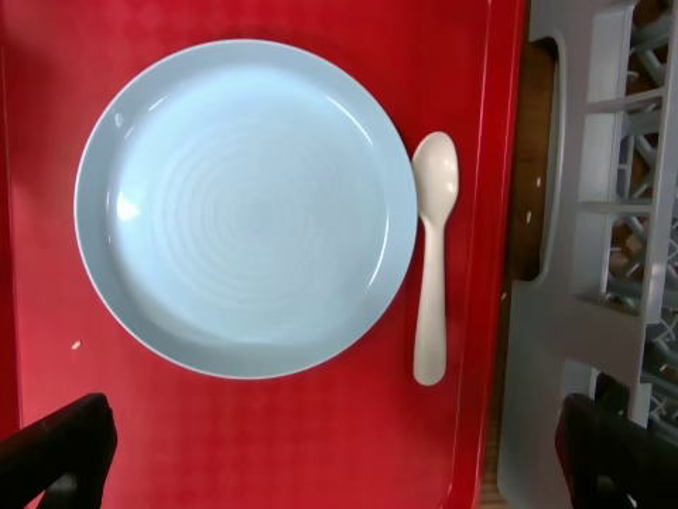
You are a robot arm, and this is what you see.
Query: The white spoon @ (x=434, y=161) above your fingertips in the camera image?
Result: Yes.
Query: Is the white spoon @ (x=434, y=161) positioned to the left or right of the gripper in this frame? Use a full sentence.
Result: Aligning the TCP with the white spoon @ (x=434, y=161) requires a shift to the right.
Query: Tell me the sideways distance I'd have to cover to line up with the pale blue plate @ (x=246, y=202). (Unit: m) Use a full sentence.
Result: The left/right displacement of the pale blue plate @ (x=246, y=202) relative to the tool tip is 0.054 m left.
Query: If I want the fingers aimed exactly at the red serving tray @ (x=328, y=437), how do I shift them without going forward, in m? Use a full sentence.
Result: Centering the claw on the red serving tray @ (x=328, y=437) means moving it 0.007 m left and 0.165 m down.
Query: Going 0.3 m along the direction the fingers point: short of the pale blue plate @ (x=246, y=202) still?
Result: no
